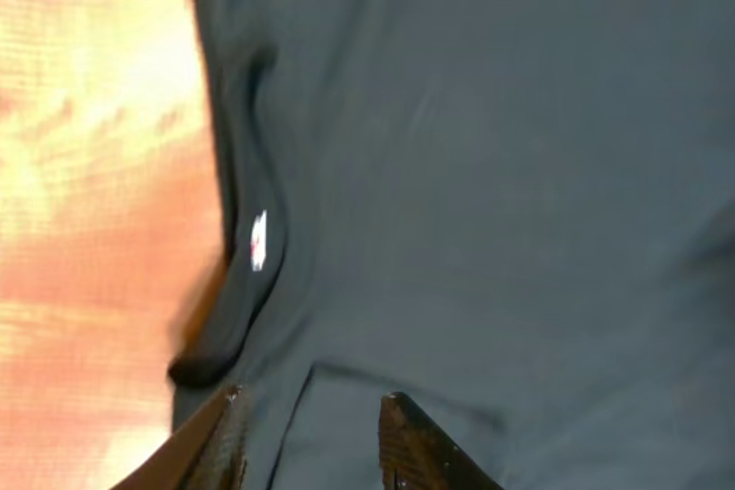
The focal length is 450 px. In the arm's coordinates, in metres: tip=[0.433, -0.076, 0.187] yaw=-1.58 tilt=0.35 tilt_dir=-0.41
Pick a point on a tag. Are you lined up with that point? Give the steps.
Tag: pixel (258, 238)
Going straight down, the gripper lands at: (273, 264)
Offset right in the picture: about -0.009 m
Offset up in the picture: about 0.017 m
Picture right, in the arm's axes = (cos(yaw), sin(yaw)) = (cos(-1.58), sin(-1.58)) = (-0.009, -1.000)
Picture up, in the arm's axes = (-sin(yaw), cos(yaw)) = (1.000, -0.009)
Move = offset right * picture right + offset up * picture up = -0.009 * (-0.009, -1.000) + 0.017 * (1.000, -0.009) = (0.017, 0.009) m
New position = tip + move = (0.433, -0.076) + (0.017, 0.009) = (0.450, -0.067) m
Length of the move = sqrt(0.017^2 + 0.009^2) = 0.019 m
Lined up (within 0.02 m)? 0.019 < 0.02, so yes
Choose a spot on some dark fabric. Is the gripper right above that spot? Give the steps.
Dark fabric: pixel (497, 208)
Going straight down, the gripper lands at: (273, 264)
Offset right in the picture: about 0.148 m
Offset up in the picture: about 0.035 m
Picture right, in the arm's axes = (cos(yaw), sin(yaw)) = (cos(-1.58), sin(-1.58)) = (-0.009, -1.000)
Picture up, in the arm's axes = (-sin(yaw), cos(yaw)) = (1.000, -0.009)
Move = offset right * picture right + offset up * picture up = 0.148 * (-0.009, -1.000) + 0.035 * (1.000, -0.009) = (0.034, -0.148) m
New position = tip + move = (0.433, -0.076) + (0.034, -0.148) = (0.467, -0.224) m
Length of the move = sqrt(0.034^2 + (-0.148)^2) = 0.152 m
Lined up (within 0.02 m)? 0.152 >= 0.02, so no
